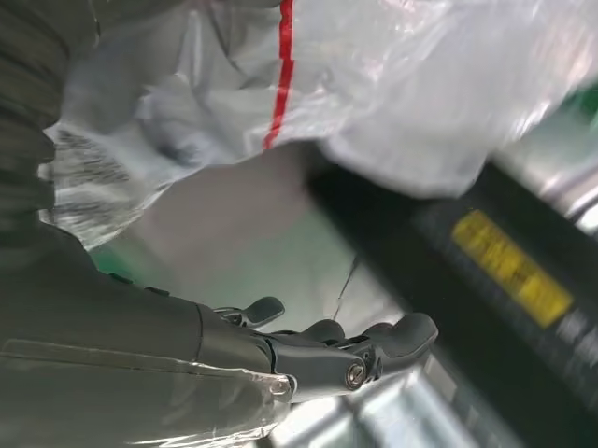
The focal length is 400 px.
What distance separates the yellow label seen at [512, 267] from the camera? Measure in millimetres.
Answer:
262 mm
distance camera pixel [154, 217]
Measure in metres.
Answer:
0.315 m
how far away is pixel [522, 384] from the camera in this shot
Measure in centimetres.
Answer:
22.1 cm
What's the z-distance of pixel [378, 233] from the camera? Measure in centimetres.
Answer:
31.2 cm
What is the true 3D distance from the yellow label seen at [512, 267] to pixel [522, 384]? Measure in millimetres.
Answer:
77 mm
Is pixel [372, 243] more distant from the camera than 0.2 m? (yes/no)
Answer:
yes
